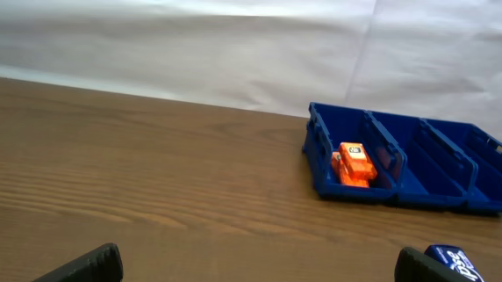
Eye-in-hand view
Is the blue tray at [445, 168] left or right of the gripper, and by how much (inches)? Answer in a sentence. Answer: Lining my fingers up with the blue tray at [445, 168] takes a sideways move of 10.3 inches right.
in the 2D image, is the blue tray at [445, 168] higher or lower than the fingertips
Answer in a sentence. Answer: The blue tray at [445, 168] is higher in the 2D image.
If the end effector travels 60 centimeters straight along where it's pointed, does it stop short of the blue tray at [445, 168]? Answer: Nope
